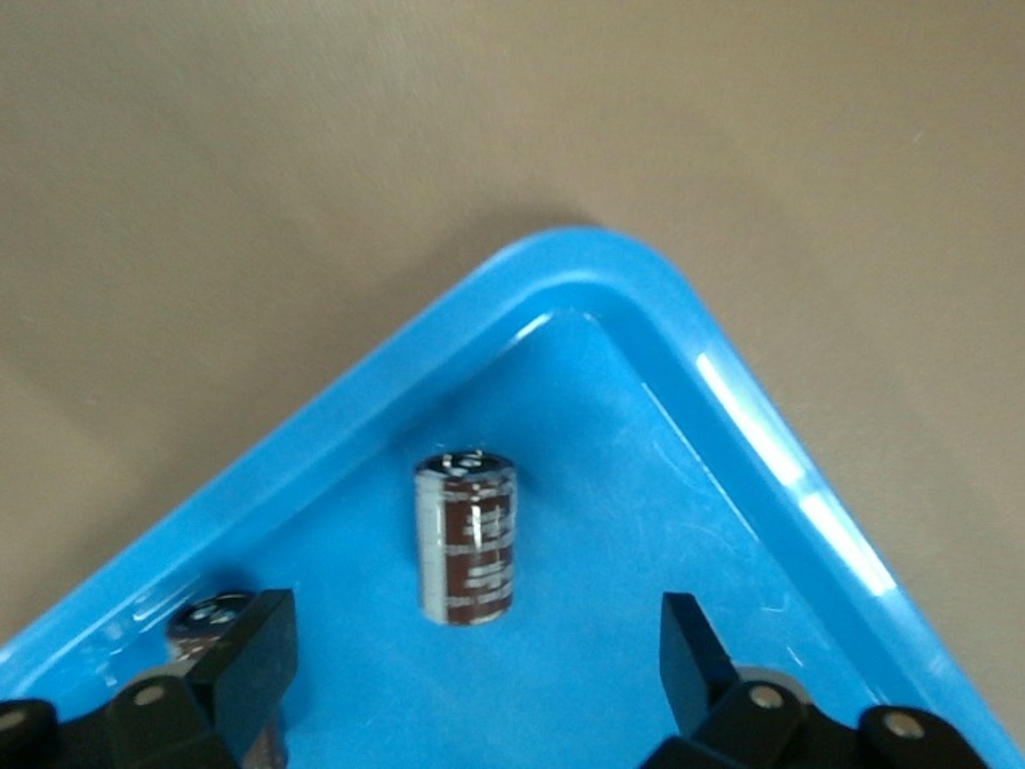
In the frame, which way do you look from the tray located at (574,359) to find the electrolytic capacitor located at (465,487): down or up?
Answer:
Down
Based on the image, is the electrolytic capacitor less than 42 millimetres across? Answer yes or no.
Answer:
Yes
